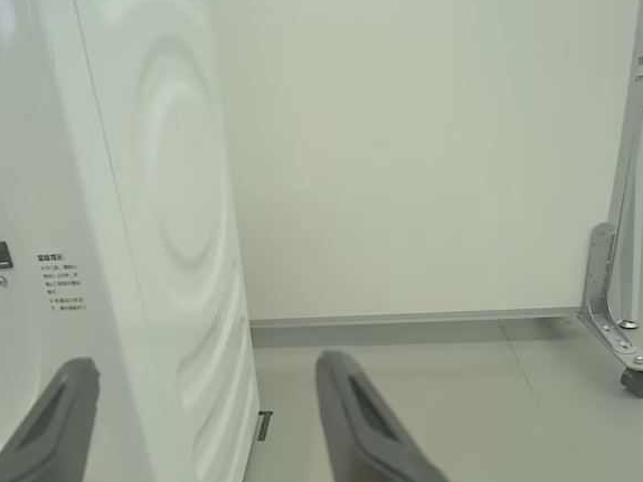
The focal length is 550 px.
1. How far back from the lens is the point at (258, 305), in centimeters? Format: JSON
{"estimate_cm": 113.1}
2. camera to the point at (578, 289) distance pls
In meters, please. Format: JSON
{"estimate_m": 1.114}
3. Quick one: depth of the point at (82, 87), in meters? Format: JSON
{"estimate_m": 0.364}
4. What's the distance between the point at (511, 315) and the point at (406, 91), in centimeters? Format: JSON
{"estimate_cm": 47.4}
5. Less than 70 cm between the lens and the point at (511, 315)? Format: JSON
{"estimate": false}
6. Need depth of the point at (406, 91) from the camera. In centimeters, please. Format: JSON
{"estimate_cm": 99.3}
